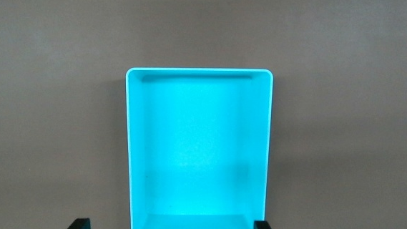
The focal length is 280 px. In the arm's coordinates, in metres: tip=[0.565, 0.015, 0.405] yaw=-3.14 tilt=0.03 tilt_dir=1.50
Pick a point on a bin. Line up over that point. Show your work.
Bin: pixel (198, 160)
Where the gripper would land: (185, 125)
Error right in the picture ≈ 0.025 m
Error up in the picture ≈ -0.072 m
Picture right, in the arm's axes = (cos(yaw), sin(yaw)) = (cos(-3.14), sin(-3.14)) = (-1.000, -0.002)
Picture up, in the arm's axes = (-sin(yaw), cos(yaw)) = (0.002, -1.000)
Move = error right × picture right + error up × picture up = 0.025 × (-1.000, -0.002) + (-0.072) × (0.002, -1.000) = (-0.025, 0.072) m
New position = tip + move = (0.565, 0.015) + (-0.025, 0.072) = (0.540, 0.087) m
Distance to move = √((-0.025)² + 0.072²) = 0.076 m
Lined up to begin with (within 0.02 m)? 0.076 ≥ 0.02, so no
